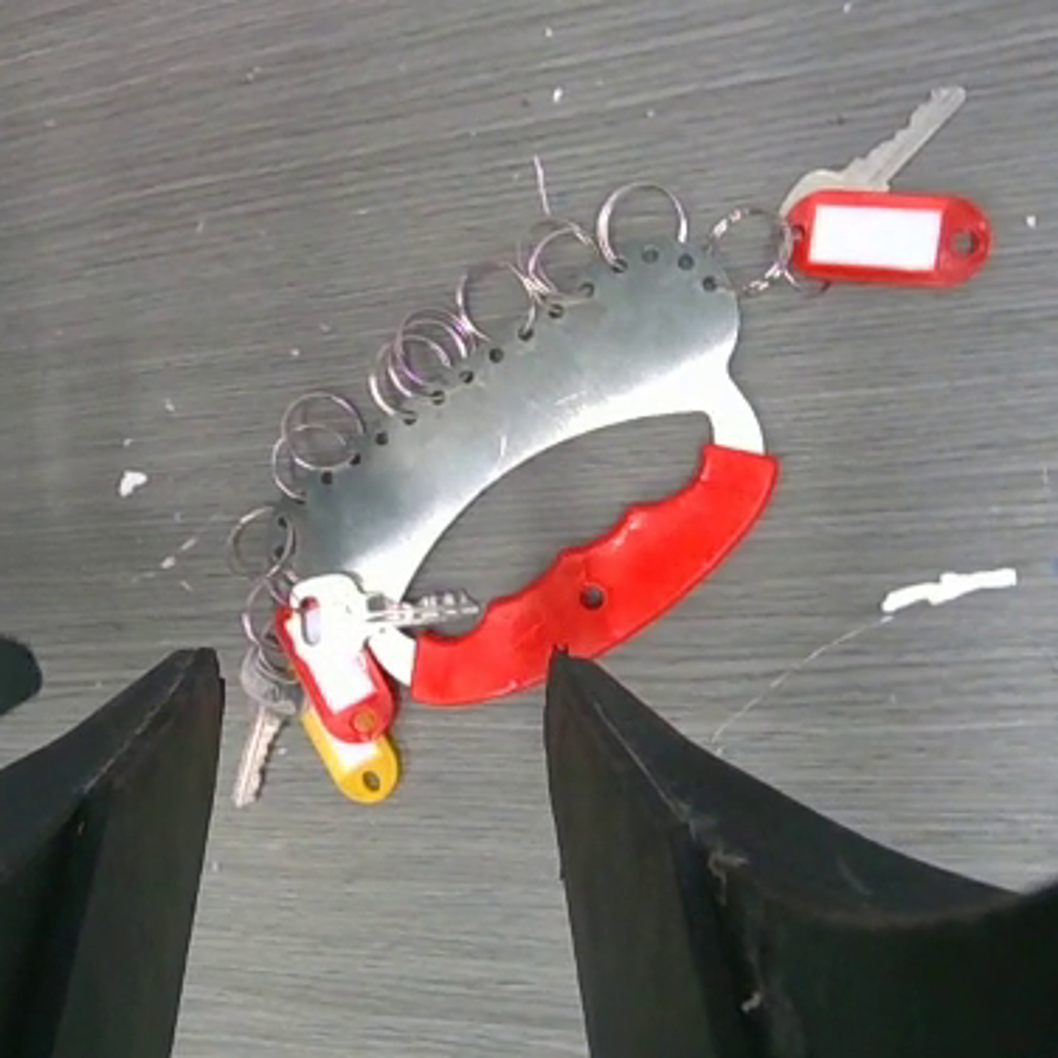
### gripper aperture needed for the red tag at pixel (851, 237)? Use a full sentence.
A gripper closing on the red tag at pixel (851, 237) needs an opening of about 0.9 inches.

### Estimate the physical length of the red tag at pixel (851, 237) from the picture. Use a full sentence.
In the real world, the longest dimension of the red tag at pixel (851, 237) is about 1.8 inches.

